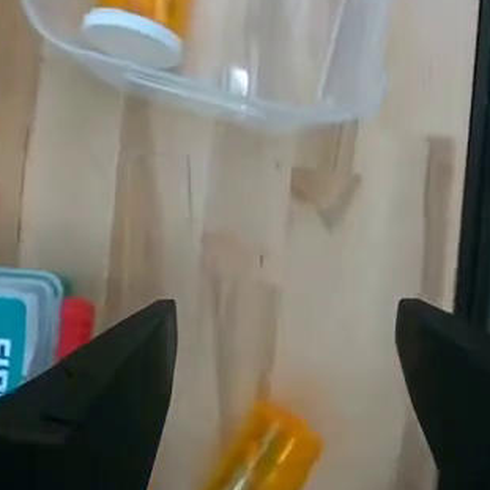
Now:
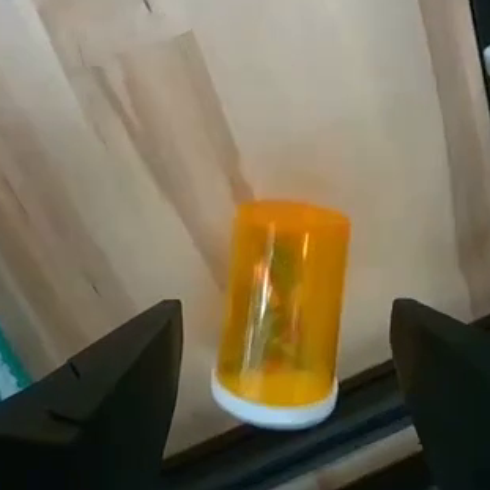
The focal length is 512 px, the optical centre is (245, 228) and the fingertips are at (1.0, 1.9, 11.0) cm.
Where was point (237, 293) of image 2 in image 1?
[231, 458]
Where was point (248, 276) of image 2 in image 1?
[244, 448]
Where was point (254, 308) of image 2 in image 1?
[237, 474]
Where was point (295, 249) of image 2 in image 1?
[281, 445]
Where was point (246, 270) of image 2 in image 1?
[245, 443]
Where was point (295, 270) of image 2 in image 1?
[275, 461]
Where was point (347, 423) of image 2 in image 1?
out of view
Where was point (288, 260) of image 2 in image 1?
[275, 452]
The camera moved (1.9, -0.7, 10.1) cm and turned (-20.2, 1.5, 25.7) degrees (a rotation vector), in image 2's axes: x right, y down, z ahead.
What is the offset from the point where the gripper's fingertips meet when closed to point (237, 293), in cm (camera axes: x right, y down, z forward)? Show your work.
Match in image 1: (231, 458)
Lens distortion: small
With the camera's turn undone = (231, 458) rotated by (20.2, -1.5, -25.7) degrees = (274, 257)
Parallax in x = 274 - 237 = 37 px
Pixels from centre = 274 - 245 = 29 px
Depth = (focal length * move right - pixels from centre * move ahead) / parallax = (512 * 1.9 - 29 * 10.1) / 37 = (972.8 - 292.9) / 37 = 679.9 / 37 = 18.4 cm
Right of the camera = (x - centre x) * depth / focal length = (237 - 245) * 18.4 / 512 = -0.3 cm
Down from the camera = (y - centre y) * depth / focal length = (293 - 228) * 18.4 / 512 = 2.3 cm
Offset = (right, down, depth) - fingertips = (-0.3, 2.3, 18.4) - (1.0, 1.9, 11.0) = (-1.3, 0.4, 7.4) cm
Between the fingers? no
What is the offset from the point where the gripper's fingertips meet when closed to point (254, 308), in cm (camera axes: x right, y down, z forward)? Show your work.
Match in image 1: (237, 474)
Lens distortion: too large to triangulate
Estimated depth ~ 17.2 cm
Right of the camera = (x - centre x) * depth / focal length = (254 - 245) * 17.2 / 512 = 0.3 cm
Down from the camera = (y - centre y) * depth / focal length = (308 - 228) * 17.2 / 512 = 2.7 cm
Offset = (right, down, depth) - fingertips = (0.3, 2.7, 17.2) - (1.0, 1.9, 11.0) = (-0.7, 0.8, 6.2) cm
Between the fingers? no
